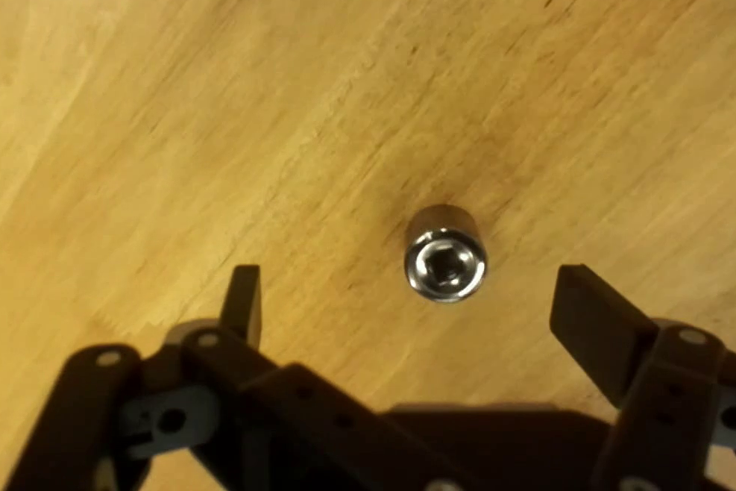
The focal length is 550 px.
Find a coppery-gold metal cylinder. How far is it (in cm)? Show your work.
Pixel: (446, 260)
Opposite edges: (445, 204), (445, 302)
Span in pixels = 302 - 204 = 98 px
True span ≈ 3.6 cm
Depth = focal length × true span / span in pixels = 550 × 3.6 / 98 = 20.2 cm
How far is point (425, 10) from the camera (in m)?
0.190
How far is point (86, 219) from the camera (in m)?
0.239
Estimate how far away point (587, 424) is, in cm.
9.3
